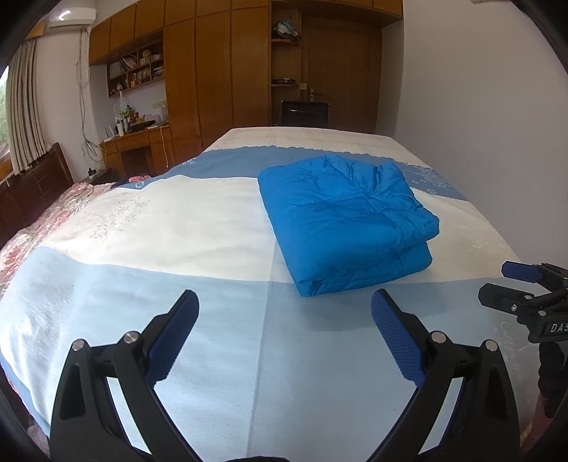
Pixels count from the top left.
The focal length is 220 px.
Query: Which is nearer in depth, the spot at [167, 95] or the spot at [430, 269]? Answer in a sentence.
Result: The spot at [167, 95] and the spot at [430, 269] differ in depth, and the closer of them is the spot at [430, 269].
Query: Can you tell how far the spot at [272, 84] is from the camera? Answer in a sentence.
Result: From the viewpoint of this photo, the spot at [272, 84] is 1.76 m away.
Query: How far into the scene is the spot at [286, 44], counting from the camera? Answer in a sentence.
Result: In camera coordinates, the spot at [286, 44] has a depth of 1.63 m.
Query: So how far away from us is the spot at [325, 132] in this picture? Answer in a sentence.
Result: The distance from the camera to the spot at [325, 132] is 1.08 m.
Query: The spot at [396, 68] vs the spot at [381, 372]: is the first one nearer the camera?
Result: No.
